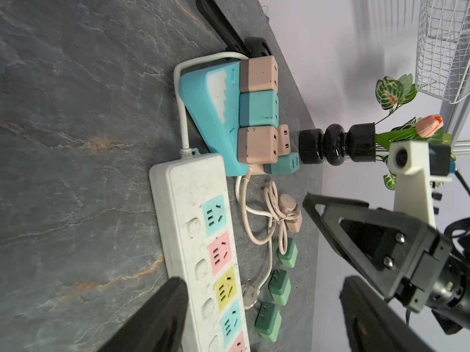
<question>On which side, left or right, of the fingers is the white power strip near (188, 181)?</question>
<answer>Left</answer>
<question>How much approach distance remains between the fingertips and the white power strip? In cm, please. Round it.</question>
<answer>Approximately 11 centimeters</answer>
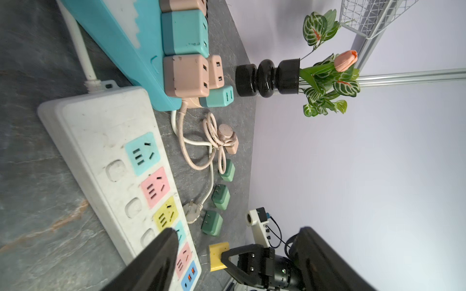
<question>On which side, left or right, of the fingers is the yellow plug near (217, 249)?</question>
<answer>Left</answer>
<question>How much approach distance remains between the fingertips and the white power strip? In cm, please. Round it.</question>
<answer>Approximately 6 centimeters</answer>
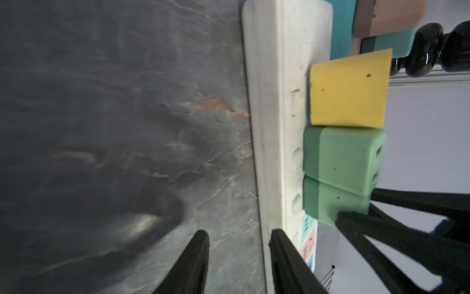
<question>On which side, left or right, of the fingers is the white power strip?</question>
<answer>Right</answer>
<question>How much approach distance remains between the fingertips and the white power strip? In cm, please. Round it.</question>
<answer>Approximately 5 centimeters</answer>
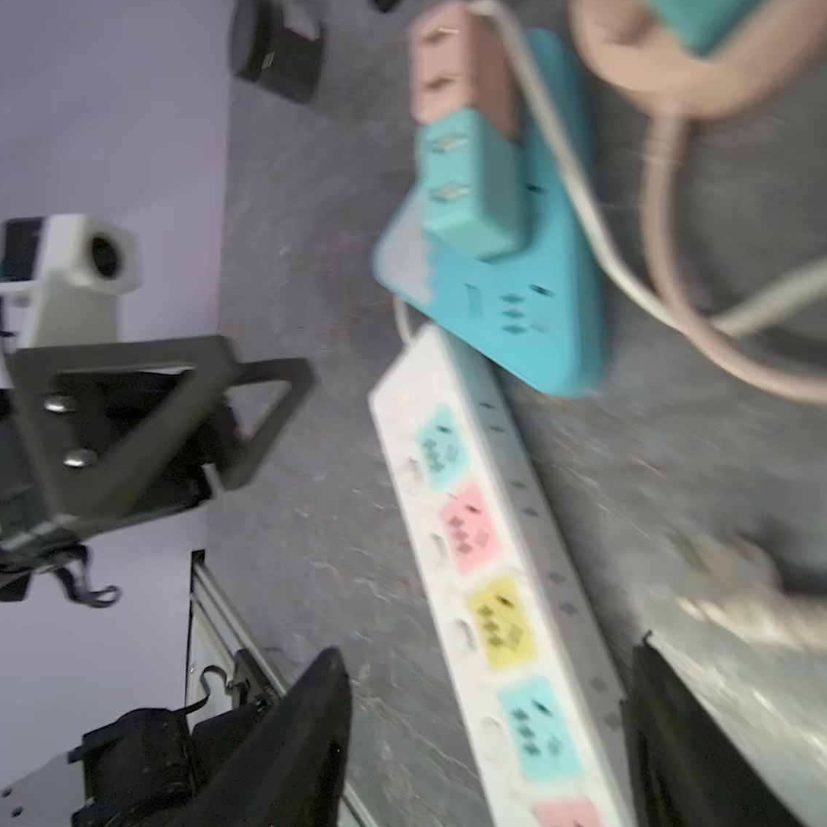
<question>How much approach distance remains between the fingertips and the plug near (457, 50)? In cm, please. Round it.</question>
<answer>Approximately 16 centimeters</answer>
